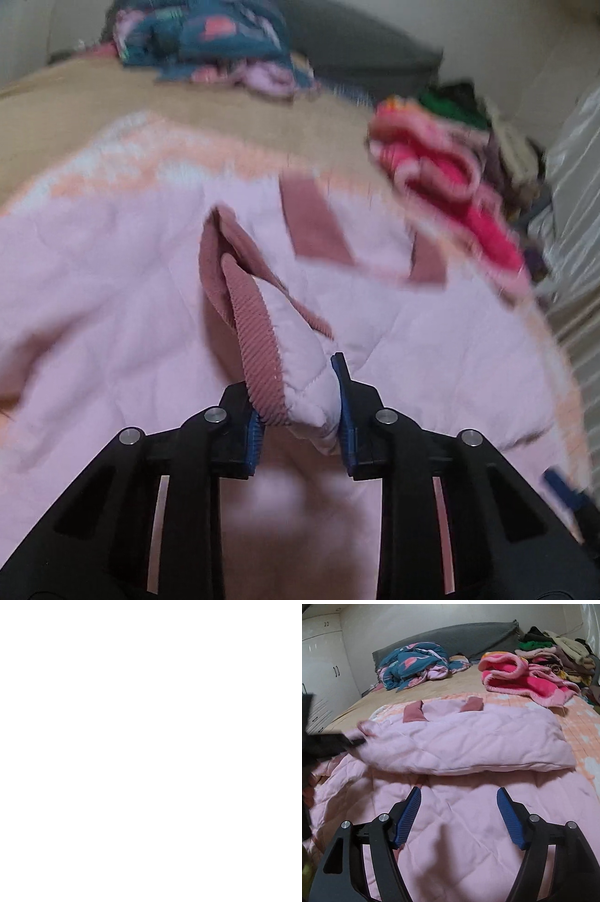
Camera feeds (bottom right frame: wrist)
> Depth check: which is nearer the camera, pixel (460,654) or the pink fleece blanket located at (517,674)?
The pink fleece blanket located at (517,674).
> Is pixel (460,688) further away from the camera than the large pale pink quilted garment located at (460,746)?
Yes.
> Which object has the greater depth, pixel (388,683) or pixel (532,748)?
Pixel (388,683).
